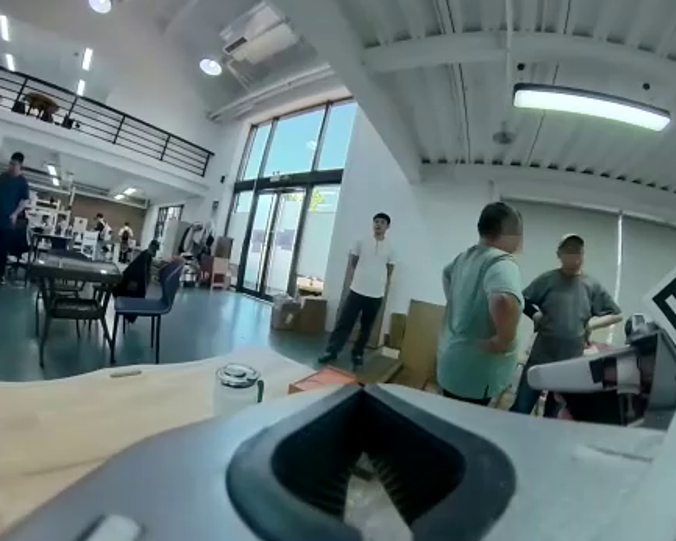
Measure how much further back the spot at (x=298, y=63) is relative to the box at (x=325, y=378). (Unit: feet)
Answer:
10.2
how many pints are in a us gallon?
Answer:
there are 8 pints in a us gallon.
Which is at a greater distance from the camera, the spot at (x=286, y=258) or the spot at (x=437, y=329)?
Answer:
spot at (x=286, y=258)
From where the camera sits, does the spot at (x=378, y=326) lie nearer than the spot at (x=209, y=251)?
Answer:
Yes
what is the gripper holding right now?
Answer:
nothing that i can see
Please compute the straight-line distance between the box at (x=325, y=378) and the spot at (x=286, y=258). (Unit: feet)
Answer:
12.1
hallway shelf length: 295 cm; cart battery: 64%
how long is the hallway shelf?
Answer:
295 cm
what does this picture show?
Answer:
a wide-angle view over a wooden table into a big open room where several people are standing.
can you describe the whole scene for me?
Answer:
it's a bright, high-ceilinged indoor space with white walls, tall glass doors and a railed upper level. a few people are standing around, with dark tables and chairs off to the left. up close there's a light wooden tabletop with a clear lidded jar on it, and part of a grey and black device.
